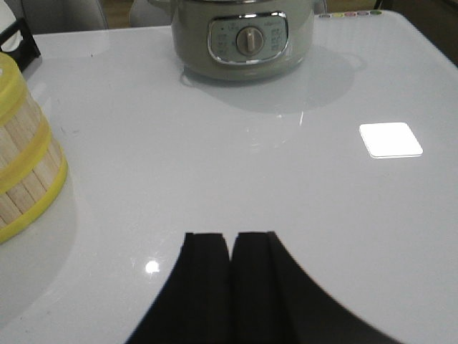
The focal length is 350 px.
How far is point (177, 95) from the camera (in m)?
0.582
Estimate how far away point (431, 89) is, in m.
0.549
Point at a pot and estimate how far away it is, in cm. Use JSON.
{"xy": [226, 39], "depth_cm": 51.7}
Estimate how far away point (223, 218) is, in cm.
37.6
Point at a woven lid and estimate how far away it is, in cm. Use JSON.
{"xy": [13, 86], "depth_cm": 35.8}
